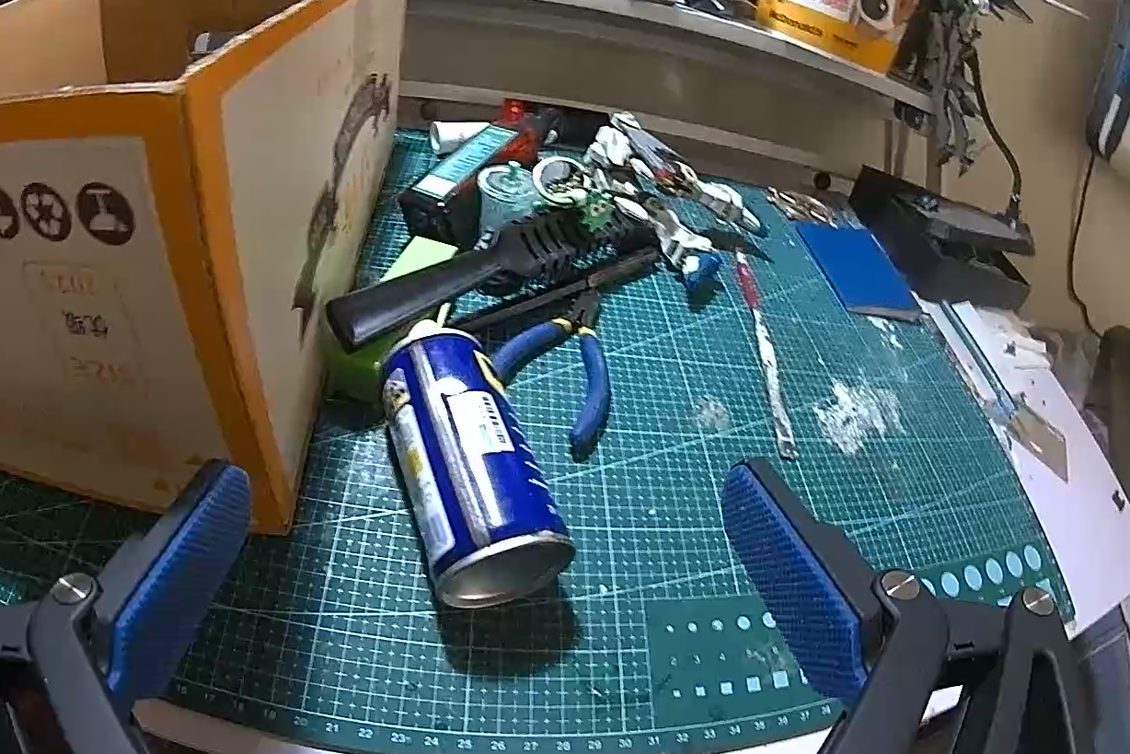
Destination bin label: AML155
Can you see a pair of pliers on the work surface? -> Yes, there is a pair of pliers on the work surface.
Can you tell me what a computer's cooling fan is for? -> It moves air through the computer to carry heat away from its parts.
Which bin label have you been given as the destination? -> Bin AML155
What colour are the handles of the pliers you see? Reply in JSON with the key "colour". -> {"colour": "blue"}
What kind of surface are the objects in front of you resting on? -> They are resting on a green cutting mat printed with a grid.
Determine the distance from the green cutting mat at [674, 562] to the cardboard box at [57, 258]. Give it in cm. Roughly is fine. Leave out the unit. -> 22
Would the blue spray can at [471, 451] go between two walls 9 cm apart? -> Yes.
